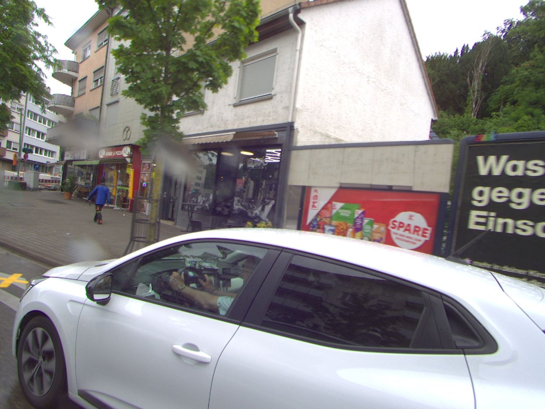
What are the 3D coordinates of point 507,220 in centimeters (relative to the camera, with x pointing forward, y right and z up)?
(604, 405, -27)

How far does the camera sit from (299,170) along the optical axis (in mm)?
10325

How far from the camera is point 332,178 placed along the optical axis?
347 inches

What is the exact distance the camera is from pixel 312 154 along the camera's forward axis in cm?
944

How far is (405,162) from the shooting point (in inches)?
295

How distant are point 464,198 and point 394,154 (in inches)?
67.6

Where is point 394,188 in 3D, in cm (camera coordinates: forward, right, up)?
(761, 268, 34)

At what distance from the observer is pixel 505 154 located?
20.2 feet

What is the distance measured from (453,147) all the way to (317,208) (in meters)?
3.48

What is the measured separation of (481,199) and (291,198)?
4767mm

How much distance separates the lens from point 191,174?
14.4 metres

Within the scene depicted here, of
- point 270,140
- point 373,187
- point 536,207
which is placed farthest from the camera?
point 270,140

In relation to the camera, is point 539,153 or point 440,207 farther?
point 440,207

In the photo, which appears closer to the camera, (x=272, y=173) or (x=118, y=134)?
(x=272, y=173)

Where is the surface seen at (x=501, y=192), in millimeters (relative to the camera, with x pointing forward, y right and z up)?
(6140, 3998, 192)

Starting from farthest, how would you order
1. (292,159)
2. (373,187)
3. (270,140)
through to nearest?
(270,140) > (292,159) > (373,187)

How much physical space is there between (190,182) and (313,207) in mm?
6572

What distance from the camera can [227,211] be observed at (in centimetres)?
1313

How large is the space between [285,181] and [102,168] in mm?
16961

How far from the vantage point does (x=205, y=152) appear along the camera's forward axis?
587 inches

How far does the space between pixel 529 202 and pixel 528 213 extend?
0.60 feet

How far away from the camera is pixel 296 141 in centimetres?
1012

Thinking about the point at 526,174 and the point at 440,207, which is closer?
the point at 526,174
